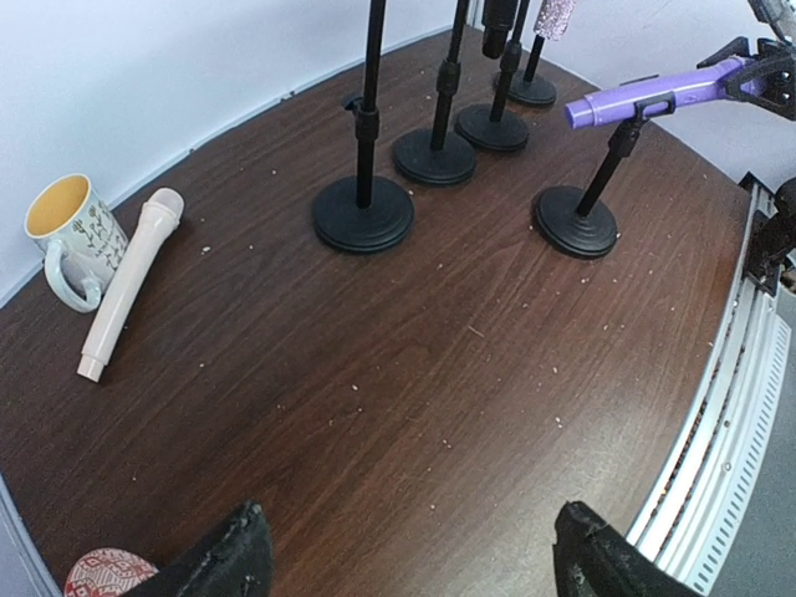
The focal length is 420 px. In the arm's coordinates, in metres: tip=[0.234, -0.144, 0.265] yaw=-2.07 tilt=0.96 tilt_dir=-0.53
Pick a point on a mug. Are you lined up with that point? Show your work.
Mug: at (72, 226)
Spot straight below the gripper: (396, 534)
Offset right in the picture ≈ -0.320 m
Offset up in the picture ≈ 0.221 m
Picture right, in the arm's axes = (cos(yaw), sin(yaw)) = (cos(-2.07), sin(-2.07)) = (-0.479, -0.878)
Picture up, in the arm's axes = (-sin(yaw), cos(yaw)) = (0.878, -0.479)
Move = offset right · picture right + offset up · picture up = -0.320 · (-0.479, -0.878) + 0.221 · (0.878, -0.479) = (0.347, 0.175) m
Target = tip + move = (0.234, -0.144) + (0.347, 0.175) = (0.581, 0.031) m
Length of the move = √(0.347² + 0.175²) = 0.389 m
Lined up (within 0.02 m)? 0.389 ≥ 0.02, so no
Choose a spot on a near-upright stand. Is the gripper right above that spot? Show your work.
Near-upright stand: at (363, 214)
Spot straight below the gripper: (396, 534)
Offset right in the picture ≈ -0.044 m
Offset up in the picture ≈ 0.318 m
Picture right, in the arm's axes = (cos(yaw), sin(yaw)) = (cos(-2.07), sin(-2.07)) = (-0.479, -0.878)
Picture up, in the arm's axes = (-sin(yaw), cos(yaw)) = (0.878, -0.479)
Move = offset right · picture right + offset up · picture up = -0.044 · (-0.479, -0.878) + 0.318 · (0.878, -0.479) = (0.300, -0.114) m
Target = tip + move = (0.234, -0.144) + (0.300, -0.114) = (0.534, -0.258) m
Length of the move = √(0.300² + (-0.114)²) = 0.321 m
Lined up (within 0.02 m)? 0.321 ≥ 0.02, so no
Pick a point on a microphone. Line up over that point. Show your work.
Microphone: at (504, 21)
Spot straight below the gripper: (396, 534)
Offset right in the picture ≈ 0.087 m
Offset up in the picture ≈ 0.400 m
Picture right, in the arm's axes = (cos(yaw), sin(yaw)) = (cos(-2.07), sin(-2.07)) = (-0.479, -0.878)
Picture up, in the arm's axes = (-sin(yaw), cos(yaw)) = (0.878, -0.479)
Move = offset right · picture right + offset up · picture up = 0.087 · (-0.479, -0.878) + 0.400 · (0.878, -0.479) = (0.310, -0.268) m
Target = tip + move = (0.234, -0.144) + (0.310, -0.268) = (0.544, -0.412) m
Length of the move = √(0.310² + (-0.268)²) = 0.410 m
Lined up to begin with (within 0.02 m)? 0.410 ≥ 0.02, so no
